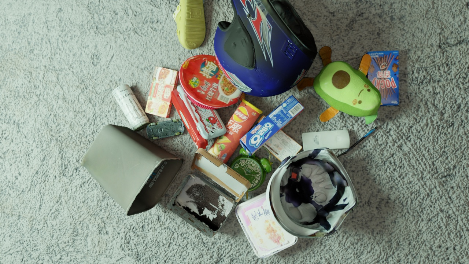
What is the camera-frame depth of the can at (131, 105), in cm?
107.2
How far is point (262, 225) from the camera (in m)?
0.98
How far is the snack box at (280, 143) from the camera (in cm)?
102.0
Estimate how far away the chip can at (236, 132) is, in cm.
101.7
